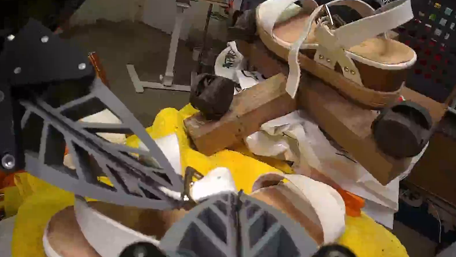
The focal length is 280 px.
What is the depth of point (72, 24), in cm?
273.3
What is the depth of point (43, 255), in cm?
16.8
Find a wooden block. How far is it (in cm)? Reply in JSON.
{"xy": [264, 102], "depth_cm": 33.8}
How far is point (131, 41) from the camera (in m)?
2.77
